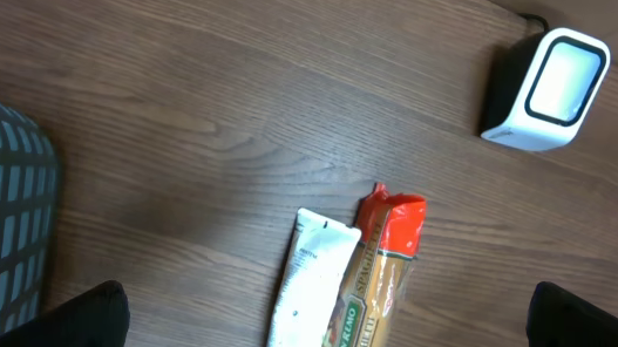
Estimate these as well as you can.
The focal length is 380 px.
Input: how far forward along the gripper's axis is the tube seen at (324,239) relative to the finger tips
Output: 240 millimetres forward.
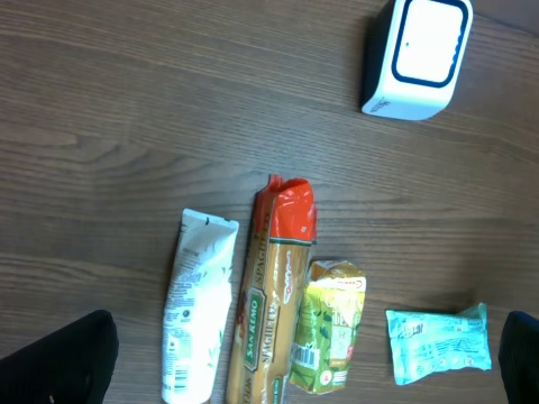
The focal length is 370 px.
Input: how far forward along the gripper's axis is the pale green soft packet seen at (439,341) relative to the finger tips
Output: 250 millimetres forward.
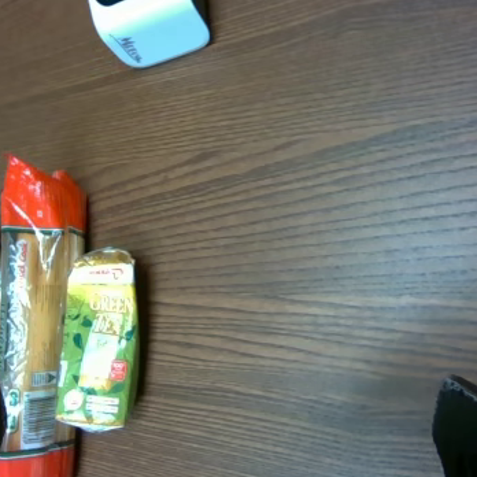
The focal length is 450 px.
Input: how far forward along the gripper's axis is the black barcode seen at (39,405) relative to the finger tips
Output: 194 millimetres forward.
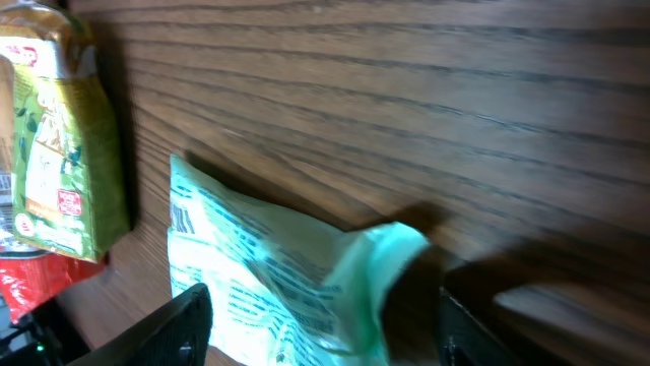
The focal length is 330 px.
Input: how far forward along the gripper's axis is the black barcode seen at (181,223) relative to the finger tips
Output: 42 millimetres forward.
